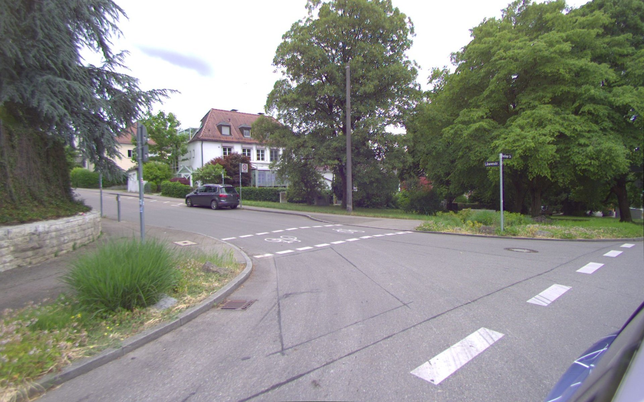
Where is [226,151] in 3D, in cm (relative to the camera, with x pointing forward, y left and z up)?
(4046, 1107, 535)

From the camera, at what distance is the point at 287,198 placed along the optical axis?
35.5 metres

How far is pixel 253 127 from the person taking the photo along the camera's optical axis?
81.9ft

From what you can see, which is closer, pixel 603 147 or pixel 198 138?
pixel 603 147

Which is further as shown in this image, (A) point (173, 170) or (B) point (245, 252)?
(A) point (173, 170)

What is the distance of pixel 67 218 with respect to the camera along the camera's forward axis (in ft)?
29.7

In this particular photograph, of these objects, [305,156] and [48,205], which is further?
[305,156]

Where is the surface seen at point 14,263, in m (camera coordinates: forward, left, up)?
(6.91, 6.29, -1.32)

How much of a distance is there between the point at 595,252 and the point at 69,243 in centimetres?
1387

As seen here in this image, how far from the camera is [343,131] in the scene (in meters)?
26.0

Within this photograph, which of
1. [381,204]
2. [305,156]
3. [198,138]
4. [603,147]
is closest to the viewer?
[603,147]

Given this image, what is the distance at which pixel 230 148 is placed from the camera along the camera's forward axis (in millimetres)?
40849

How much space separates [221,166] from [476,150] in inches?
904

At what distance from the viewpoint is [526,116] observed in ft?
61.0

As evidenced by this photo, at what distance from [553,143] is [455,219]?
338 inches

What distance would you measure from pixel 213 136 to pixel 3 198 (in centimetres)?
3351

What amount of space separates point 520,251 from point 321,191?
76.4 feet

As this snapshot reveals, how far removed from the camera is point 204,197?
859 inches

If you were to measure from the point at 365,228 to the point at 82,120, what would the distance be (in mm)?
10358

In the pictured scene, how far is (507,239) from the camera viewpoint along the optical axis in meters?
11.3

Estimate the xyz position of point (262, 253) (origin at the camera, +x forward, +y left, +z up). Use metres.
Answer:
(9.01, 1.49, -1.46)

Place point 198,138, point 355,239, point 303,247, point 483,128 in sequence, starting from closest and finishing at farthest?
point 303,247
point 355,239
point 483,128
point 198,138

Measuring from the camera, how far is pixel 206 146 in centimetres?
3890
